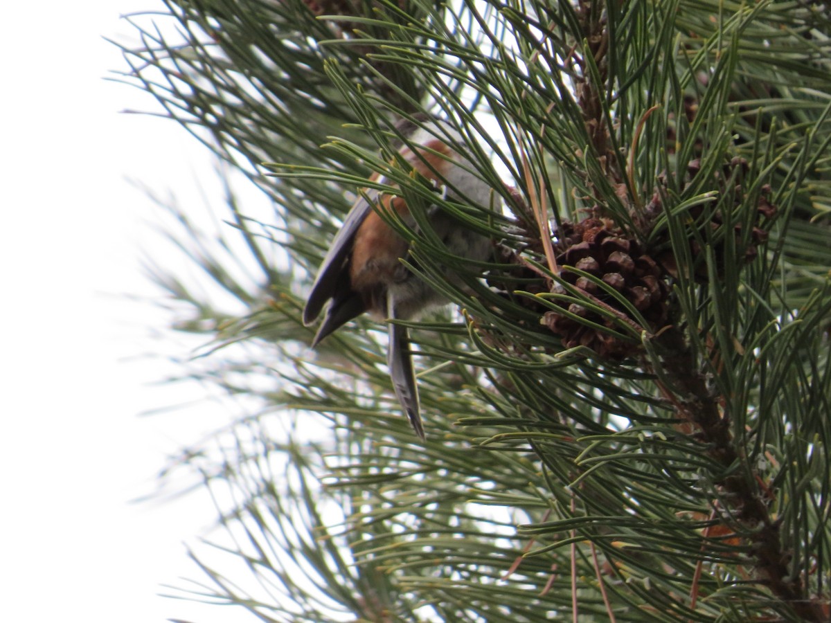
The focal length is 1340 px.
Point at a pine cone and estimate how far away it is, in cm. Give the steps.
Location: (615, 273)
Edges: (598, 219), (615, 358)
Size in pixels = √((615 − 598)² + (358 − 219)²) = 140 px
True size ≈ 4.0 cm
Depth = focal length × true size ÷ size in pixels = 1340 × 4.0 ÷ 140 = 38.3 cm
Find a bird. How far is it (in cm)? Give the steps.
Location: (383, 250)
Edges: (395, 395), (443, 121)
Size in pixels = √((443 − 395)² + (395 − 121)²) = 278 px
True size ≈ 10.7 cm
Depth = focal length × true size ÷ size in pixels = 1340 × 10.7 ÷ 278 = 51.6 cm
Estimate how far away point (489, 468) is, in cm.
48.5
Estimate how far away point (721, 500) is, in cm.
38.5
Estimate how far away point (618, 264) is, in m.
0.375
